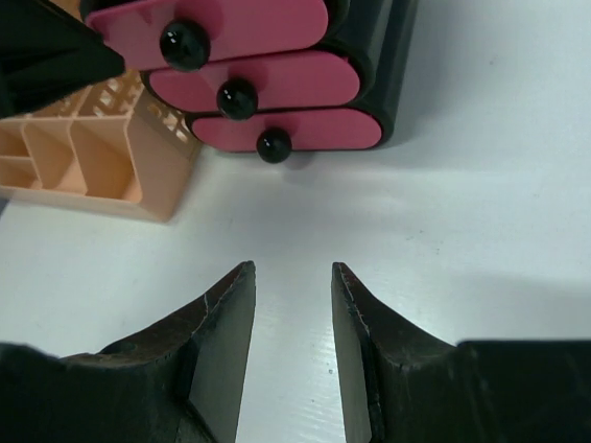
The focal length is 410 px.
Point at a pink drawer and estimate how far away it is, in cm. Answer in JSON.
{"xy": [259, 14], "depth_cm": 22.9}
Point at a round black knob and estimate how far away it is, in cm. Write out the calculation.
Position in the image: (185, 40)
Edge pixels: (184, 21), (184, 71)
Size in pixels = 71 - 21 = 50 px
Real size ~ 2.8 cm
Distance = focal length * real size / size in pixels = 410 * 2.8 / 50 = 23.0 cm
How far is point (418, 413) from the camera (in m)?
0.047
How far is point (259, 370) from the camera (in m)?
0.304
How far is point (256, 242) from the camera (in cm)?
35.5
